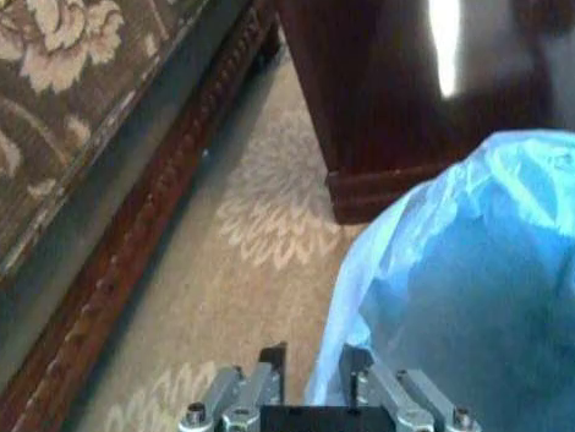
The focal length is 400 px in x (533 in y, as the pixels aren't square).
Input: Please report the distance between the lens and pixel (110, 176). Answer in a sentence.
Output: Looking through the camera, pixel (110, 176) is about 69.5 centimeters away.
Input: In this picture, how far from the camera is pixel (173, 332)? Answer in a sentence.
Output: The camera is separated from pixel (173, 332) by 71.7 centimeters.
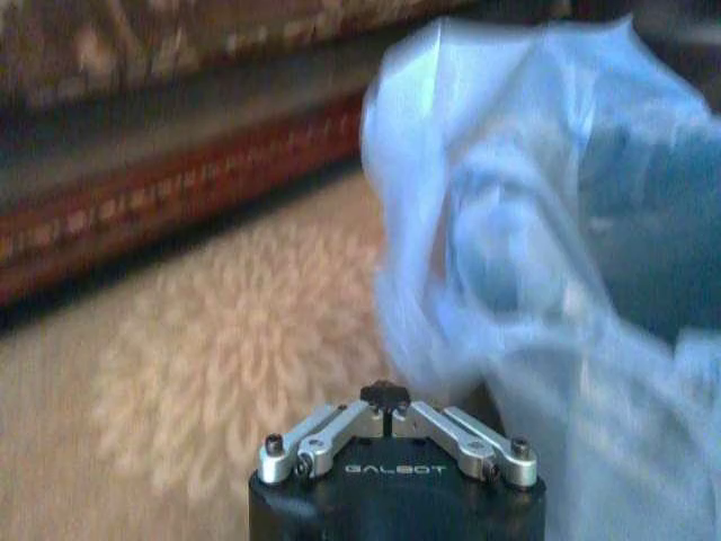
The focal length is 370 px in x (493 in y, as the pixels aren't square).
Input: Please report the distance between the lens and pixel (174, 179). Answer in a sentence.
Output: Looking through the camera, pixel (174, 179) is about 57.1 centimeters away.
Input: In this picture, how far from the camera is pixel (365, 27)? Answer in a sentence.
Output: The camera is separated from pixel (365, 27) by 62.5 centimeters.
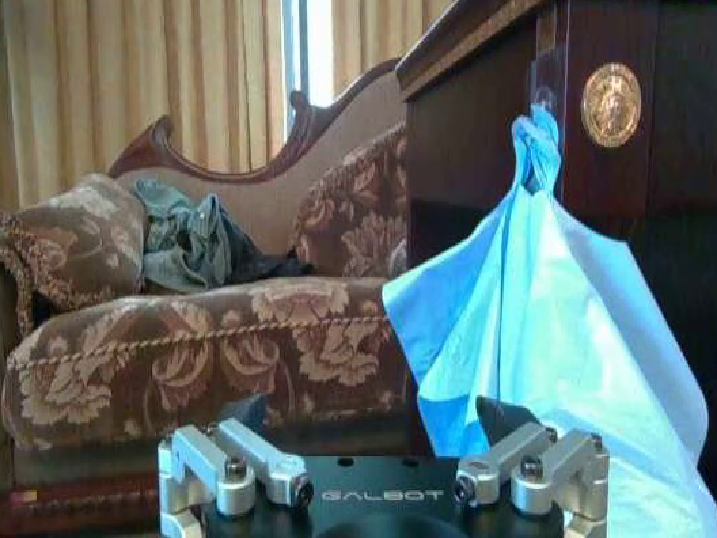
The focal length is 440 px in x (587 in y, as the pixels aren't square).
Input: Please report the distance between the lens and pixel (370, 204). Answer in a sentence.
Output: Looking through the camera, pixel (370, 204) is about 167.3 centimeters away.
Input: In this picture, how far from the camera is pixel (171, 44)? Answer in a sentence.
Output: The camera is separated from pixel (171, 44) by 227.7 centimeters.
